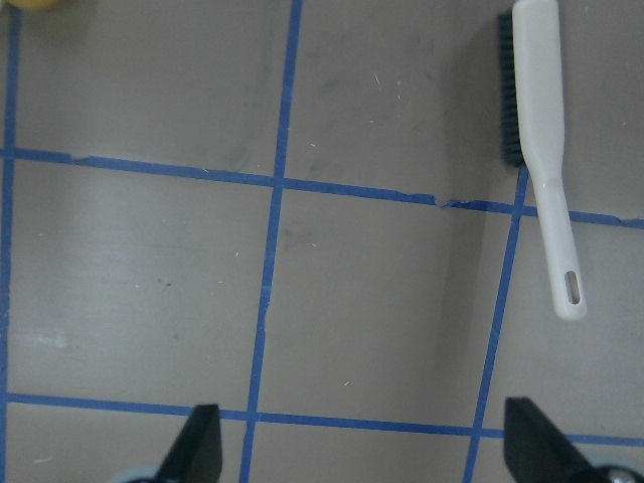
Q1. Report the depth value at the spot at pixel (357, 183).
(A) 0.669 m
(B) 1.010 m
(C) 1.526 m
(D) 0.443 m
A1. D

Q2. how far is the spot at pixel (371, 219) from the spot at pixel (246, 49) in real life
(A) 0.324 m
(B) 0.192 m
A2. B

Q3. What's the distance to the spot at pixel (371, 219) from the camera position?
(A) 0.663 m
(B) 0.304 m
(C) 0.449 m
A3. C

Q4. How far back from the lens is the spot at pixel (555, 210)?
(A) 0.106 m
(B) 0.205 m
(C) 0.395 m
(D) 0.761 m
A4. C

